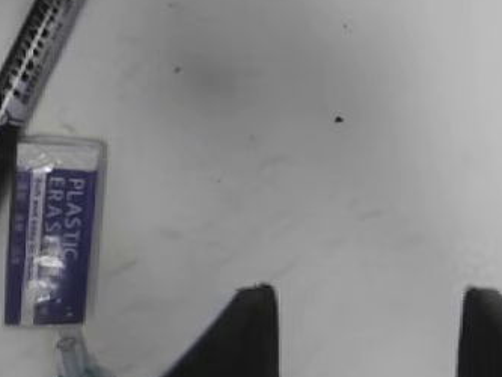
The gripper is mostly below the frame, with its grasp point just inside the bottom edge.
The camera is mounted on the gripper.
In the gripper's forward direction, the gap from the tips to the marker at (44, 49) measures 88 millimeters.
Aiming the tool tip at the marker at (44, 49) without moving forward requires 83 millimeters left and 29 millimeters up.
